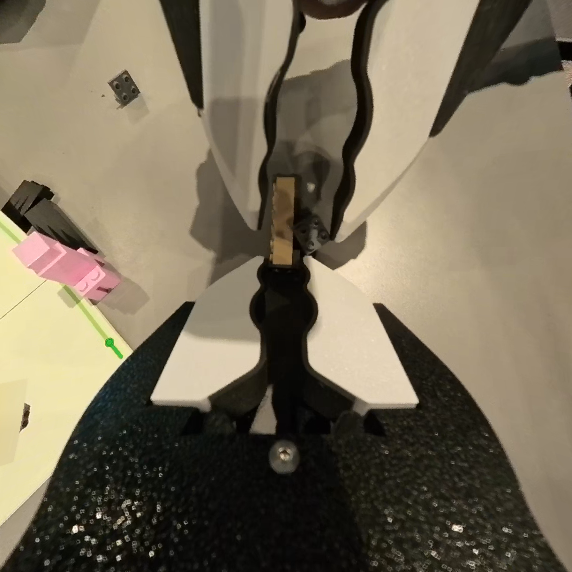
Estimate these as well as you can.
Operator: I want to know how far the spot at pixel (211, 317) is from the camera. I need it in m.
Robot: approx. 0.088 m
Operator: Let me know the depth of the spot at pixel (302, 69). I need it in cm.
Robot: approx. 18.3 cm
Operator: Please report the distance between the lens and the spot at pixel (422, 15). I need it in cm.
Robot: approx. 6.7 cm
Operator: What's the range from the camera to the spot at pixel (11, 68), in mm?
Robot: approx. 193 mm
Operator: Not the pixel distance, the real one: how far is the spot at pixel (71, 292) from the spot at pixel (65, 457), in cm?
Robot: approx. 12.5 cm
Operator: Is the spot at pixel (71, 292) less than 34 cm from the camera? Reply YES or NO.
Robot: YES
